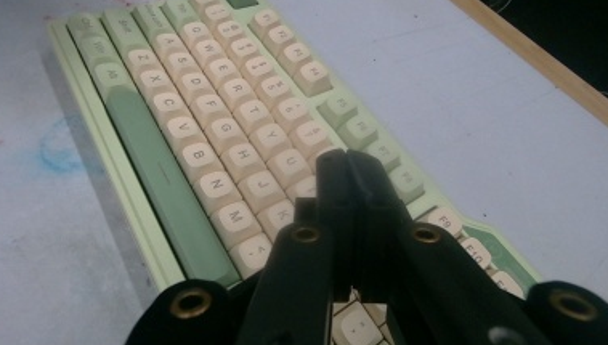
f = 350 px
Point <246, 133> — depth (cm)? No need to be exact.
19 centimetres
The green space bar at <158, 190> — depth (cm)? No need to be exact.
16 centimetres
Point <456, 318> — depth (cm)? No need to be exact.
5 centimetres
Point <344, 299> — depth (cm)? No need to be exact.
8 centimetres
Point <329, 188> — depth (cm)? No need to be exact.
9 centimetres
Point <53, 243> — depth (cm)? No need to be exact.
16 centimetres
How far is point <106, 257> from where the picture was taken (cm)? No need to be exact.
16 centimetres
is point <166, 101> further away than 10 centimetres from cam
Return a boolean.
True
